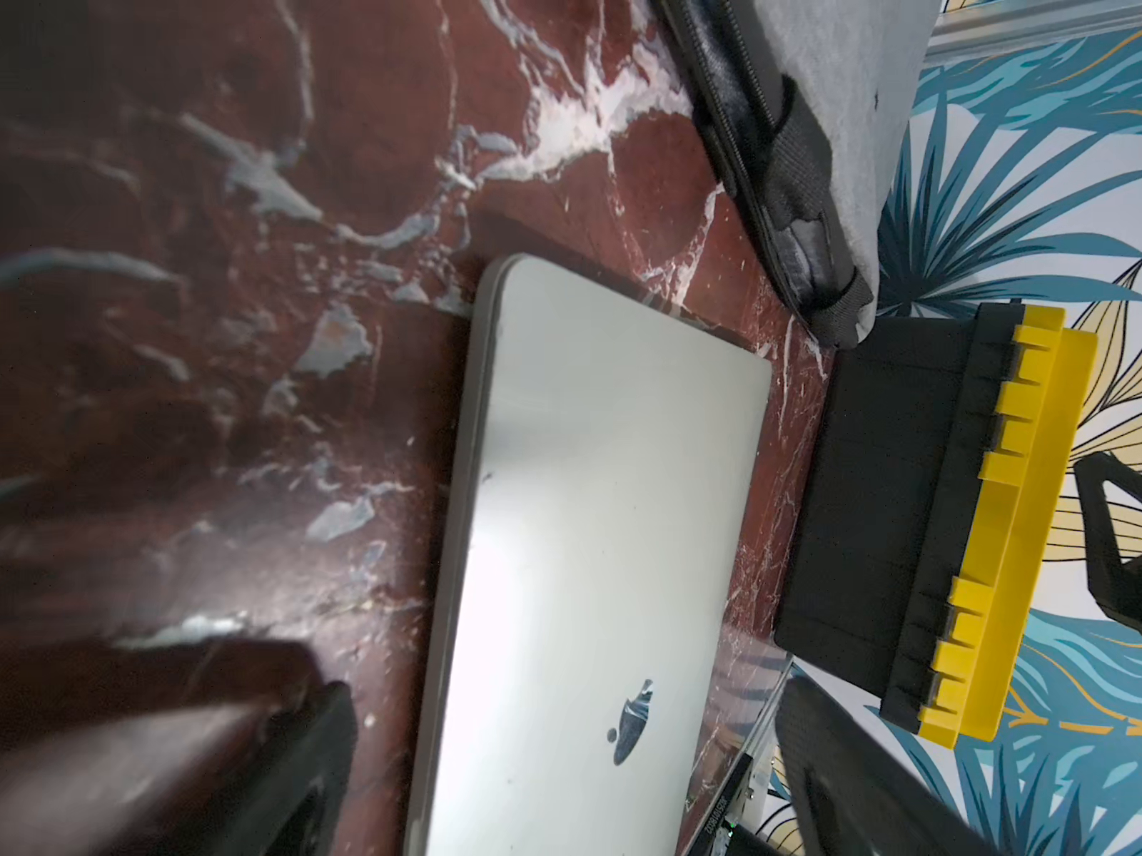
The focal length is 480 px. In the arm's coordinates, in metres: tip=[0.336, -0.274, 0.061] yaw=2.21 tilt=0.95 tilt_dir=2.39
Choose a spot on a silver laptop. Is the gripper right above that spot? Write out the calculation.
Silver laptop: at (612, 405)
Spot straight below the gripper: (463, 633)
Error right in the image ≈ 0.061 m
Error up in the image ≈ 0.038 m
Image right, in the arm's axes = (cos(yaw), sin(yaw)) = (cos(2.21), sin(2.21)) = (-0.597, 0.803)
Image up, in the arm's axes = (-sin(yaw), cos(yaw)) = (-0.803, -0.597)
Move = error right × image right + error up × image up = 0.061 × (-0.597, 0.803) + 0.038 × (-0.803, -0.597) = (-0.067, 0.026) m
Target = tip + move = (0.336, -0.274) + (-0.067, 0.026) = (0.269, -0.248) m
Length of the move = √((-0.067)² + 0.026²) = 0.072 m
Lined up (within 0.02 m)? 0.072 ≥ 0.02, so no
